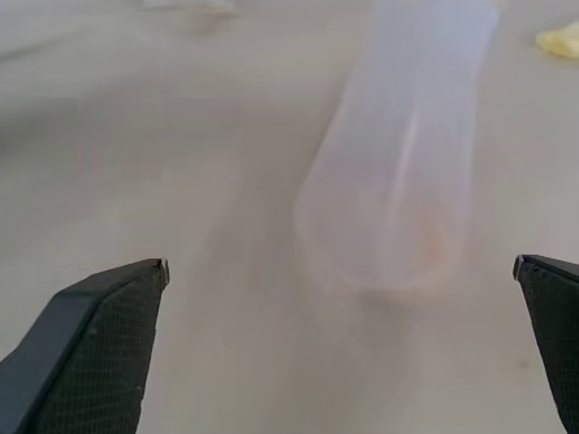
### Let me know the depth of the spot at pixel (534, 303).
0.095 m.

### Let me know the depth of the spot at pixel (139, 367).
0.086 m.

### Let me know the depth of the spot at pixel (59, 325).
0.069 m.

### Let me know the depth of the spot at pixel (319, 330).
0.217 m.

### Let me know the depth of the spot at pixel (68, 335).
0.067 m.

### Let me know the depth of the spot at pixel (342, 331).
0.217 m.

